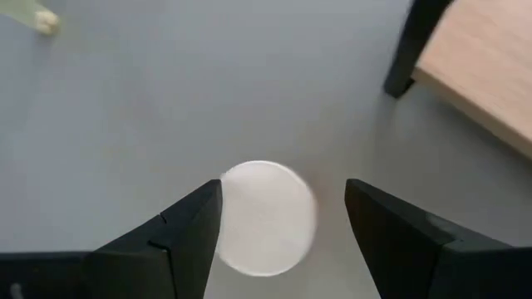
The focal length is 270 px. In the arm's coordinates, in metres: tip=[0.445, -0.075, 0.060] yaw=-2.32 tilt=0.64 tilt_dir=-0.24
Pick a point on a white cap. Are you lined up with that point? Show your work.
White cap: at (266, 218)
Spot straight below the gripper: (290, 194)
Offset right in the image ≈ -0.010 m
Offset up in the image ≈ -0.010 m
Image right, in the arm's axes = (cos(yaw), sin(yaw)) = (cos(-2.32), sin(-2.32)) = (-0.681, -0.732)
Image up, in the arm's axes = (-sin(yaw), cos(yaw)) = (0.732, -0.681)
Move = offset right * image right + offset up * image up = -0.010 * (-0.681, -0.732) + (-0.010) * (0.732, -0.681) = (-0.001, 0.014) m
Goal = tip + move = (0.445, -0.075) + (-0.001, 0.014) = (0.444, -0.061) m
Distance to move = sqrt((-0.001)^2 + 0.014^2) = 0.014 m
Lined up (within 0.02 m)? 0.014 < 0.02, so yes
